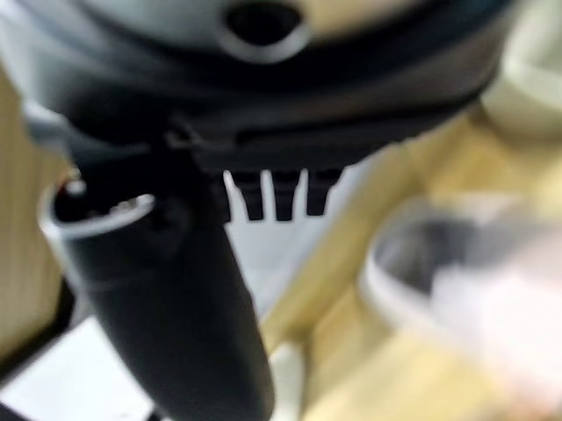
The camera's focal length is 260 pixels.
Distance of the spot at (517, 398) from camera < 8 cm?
no

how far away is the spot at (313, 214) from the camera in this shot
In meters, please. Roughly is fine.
0.16 m

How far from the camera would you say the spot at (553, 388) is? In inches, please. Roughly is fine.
5 in

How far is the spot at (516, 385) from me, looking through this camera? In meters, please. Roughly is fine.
0.17 m

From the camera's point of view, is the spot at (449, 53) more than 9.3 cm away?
no

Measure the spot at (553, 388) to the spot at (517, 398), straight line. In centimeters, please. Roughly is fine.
5 cm

